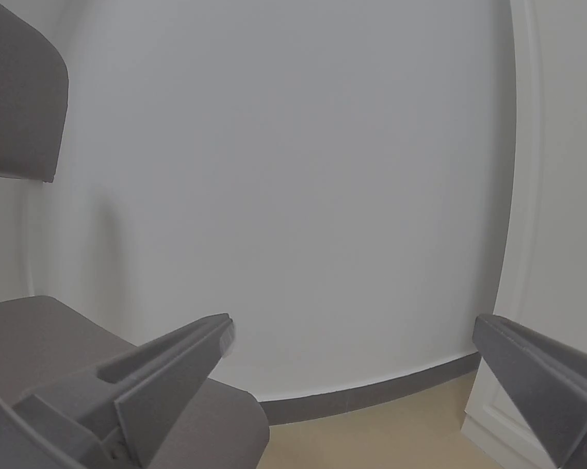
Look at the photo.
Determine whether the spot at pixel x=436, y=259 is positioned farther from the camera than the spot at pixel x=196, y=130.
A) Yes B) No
A) Yes
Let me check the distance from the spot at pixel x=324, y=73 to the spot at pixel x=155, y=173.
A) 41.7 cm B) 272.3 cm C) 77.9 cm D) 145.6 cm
A) 41.7 cm
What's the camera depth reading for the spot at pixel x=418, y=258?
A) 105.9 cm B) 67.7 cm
B) 67.7 cm
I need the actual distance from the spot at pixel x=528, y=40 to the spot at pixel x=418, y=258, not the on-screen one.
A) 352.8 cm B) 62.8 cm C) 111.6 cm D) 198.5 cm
B) 62.8 cm
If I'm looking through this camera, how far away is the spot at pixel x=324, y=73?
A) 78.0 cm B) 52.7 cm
B) 52.7 cm
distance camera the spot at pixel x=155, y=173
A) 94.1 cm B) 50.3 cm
B) 50.3 cm
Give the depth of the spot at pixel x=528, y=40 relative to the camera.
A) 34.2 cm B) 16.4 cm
A) 34.2 cm
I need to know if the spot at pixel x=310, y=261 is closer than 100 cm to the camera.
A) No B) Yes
B) Yes
